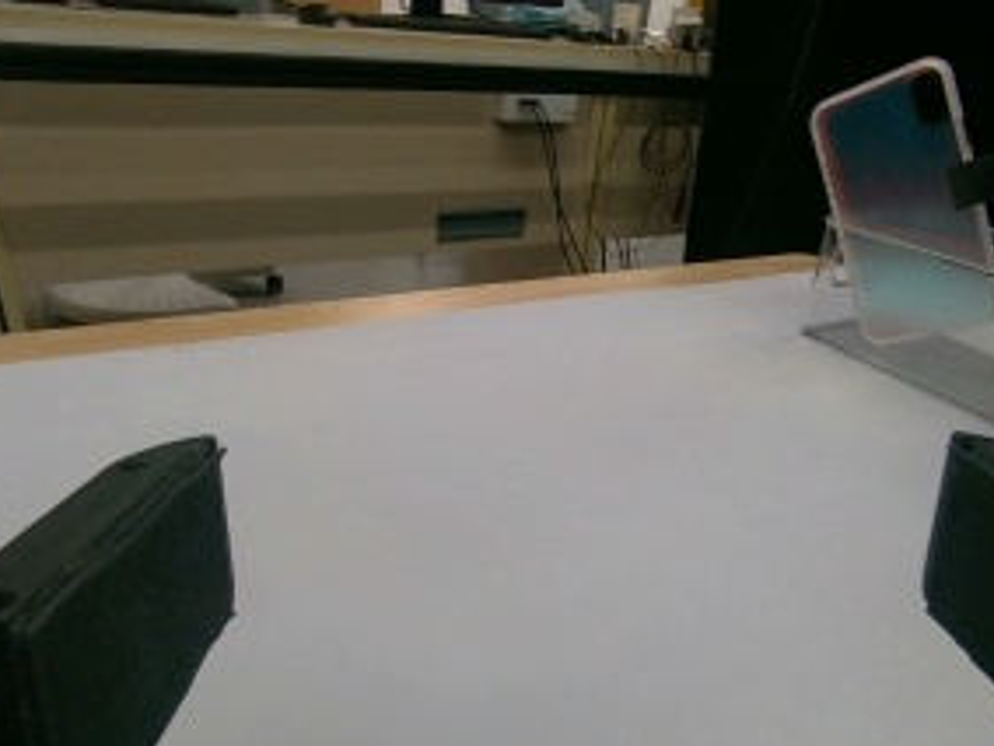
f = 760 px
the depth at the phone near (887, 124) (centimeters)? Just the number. 41.9
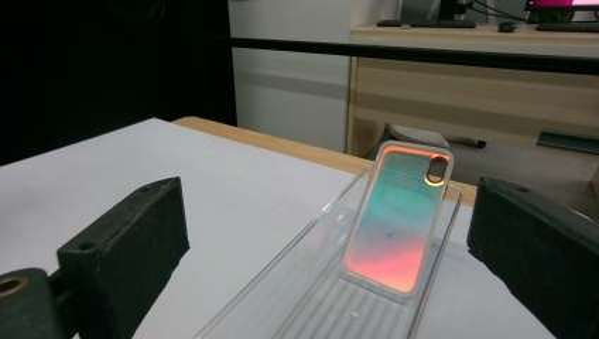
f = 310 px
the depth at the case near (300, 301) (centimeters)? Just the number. 26.8
